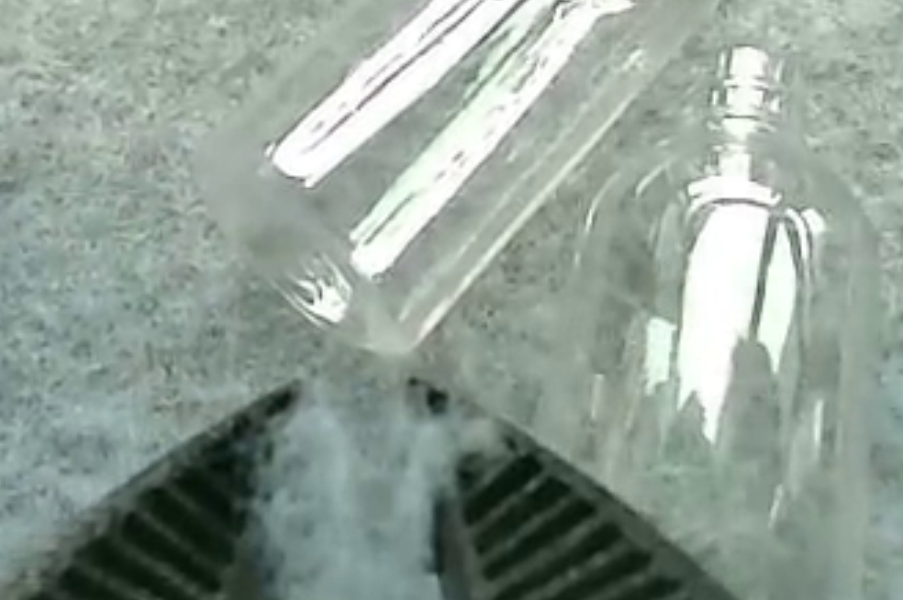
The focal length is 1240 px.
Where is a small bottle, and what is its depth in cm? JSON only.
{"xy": [714, 372], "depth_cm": 18.9}
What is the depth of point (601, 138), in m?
0.209
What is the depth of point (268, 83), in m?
0.216
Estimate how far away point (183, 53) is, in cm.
21.9
